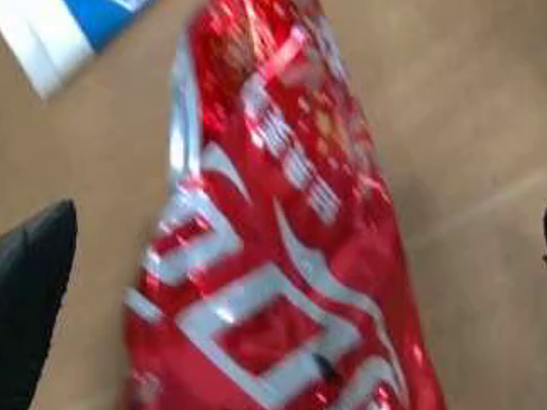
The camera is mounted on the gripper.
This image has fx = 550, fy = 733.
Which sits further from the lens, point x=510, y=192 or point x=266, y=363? point x=510, y=192
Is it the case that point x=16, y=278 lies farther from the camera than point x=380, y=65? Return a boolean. false
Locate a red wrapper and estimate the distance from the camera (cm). x=281, y=339, 11 cm
